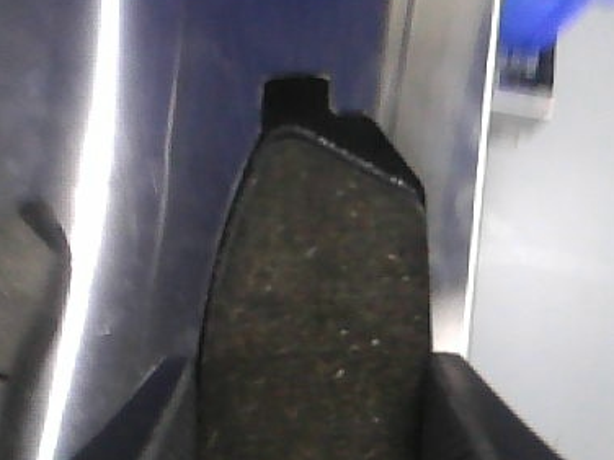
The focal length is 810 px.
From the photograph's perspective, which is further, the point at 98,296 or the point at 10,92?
the point at 10,92

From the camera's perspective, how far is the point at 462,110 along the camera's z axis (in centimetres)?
29.8

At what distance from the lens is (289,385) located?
11.9 cm

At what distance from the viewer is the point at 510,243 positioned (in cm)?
114.6

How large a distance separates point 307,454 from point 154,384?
0.025m

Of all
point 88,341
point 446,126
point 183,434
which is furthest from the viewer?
point 446,126

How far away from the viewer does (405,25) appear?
30.8 cm

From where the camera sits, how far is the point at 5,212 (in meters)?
0.287

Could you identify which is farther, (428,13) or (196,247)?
(428,13)

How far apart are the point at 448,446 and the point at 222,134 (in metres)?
0.209

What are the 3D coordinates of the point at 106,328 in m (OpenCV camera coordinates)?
(-0.068, 0.034, 0.277)

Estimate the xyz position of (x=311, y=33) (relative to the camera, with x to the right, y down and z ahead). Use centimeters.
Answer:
(0.2, -7.5, 30.8)

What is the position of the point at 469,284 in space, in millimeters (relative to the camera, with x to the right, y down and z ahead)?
(57, 19, 283)

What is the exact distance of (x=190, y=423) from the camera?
0.364 feet

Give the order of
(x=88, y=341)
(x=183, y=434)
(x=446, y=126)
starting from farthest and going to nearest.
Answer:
(x=446, y=126) → (x=88, y=341) → (x=183, y=434)

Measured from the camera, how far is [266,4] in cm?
31.1

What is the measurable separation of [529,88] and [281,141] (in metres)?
0.964

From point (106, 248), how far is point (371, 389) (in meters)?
0.185

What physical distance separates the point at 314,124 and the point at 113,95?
194mm

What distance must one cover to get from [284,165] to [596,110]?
1168mm

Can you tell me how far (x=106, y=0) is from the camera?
312mm

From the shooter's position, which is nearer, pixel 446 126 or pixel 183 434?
pixel 183 434

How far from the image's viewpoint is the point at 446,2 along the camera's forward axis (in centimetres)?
31.0
